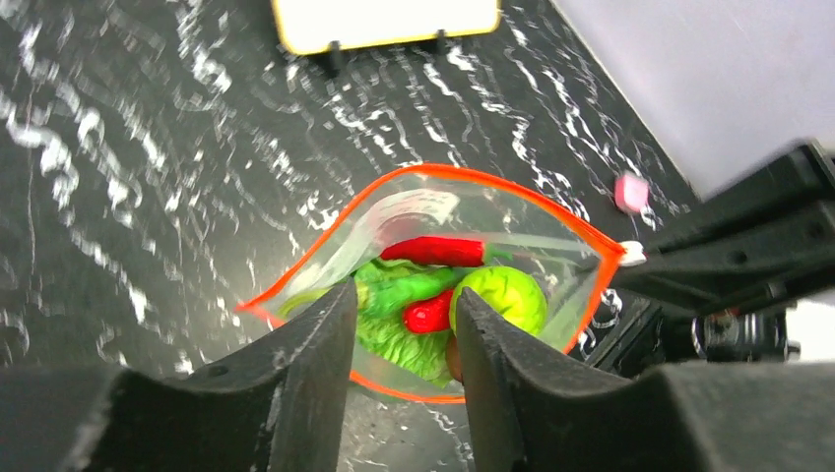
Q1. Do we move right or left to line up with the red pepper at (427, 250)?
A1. right

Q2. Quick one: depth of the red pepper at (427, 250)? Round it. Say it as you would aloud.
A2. eleven inches

